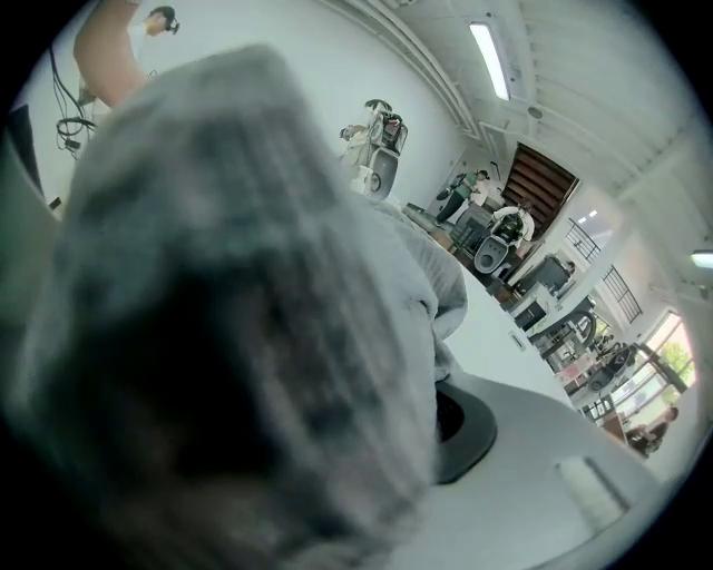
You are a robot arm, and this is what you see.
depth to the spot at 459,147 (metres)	3.04
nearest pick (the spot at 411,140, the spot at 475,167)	spot at 411,140
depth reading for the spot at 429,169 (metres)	3.15
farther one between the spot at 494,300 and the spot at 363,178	spot at 494,300
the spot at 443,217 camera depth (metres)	3.37
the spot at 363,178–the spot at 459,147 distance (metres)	4.49
